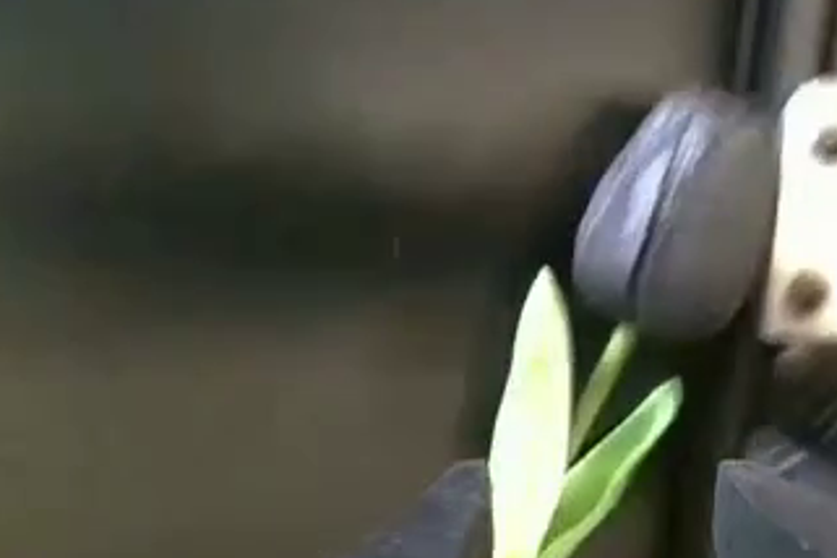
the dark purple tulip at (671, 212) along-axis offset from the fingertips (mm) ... 61
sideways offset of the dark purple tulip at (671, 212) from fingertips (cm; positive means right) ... 1.3
